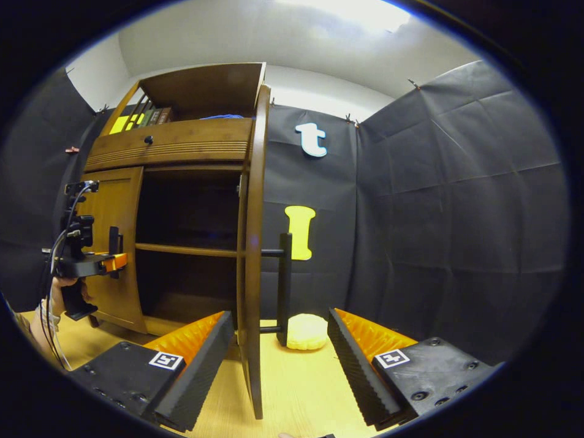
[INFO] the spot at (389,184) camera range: 934mm
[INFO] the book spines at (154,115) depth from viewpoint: 636mm
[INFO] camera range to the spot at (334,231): 1106mm
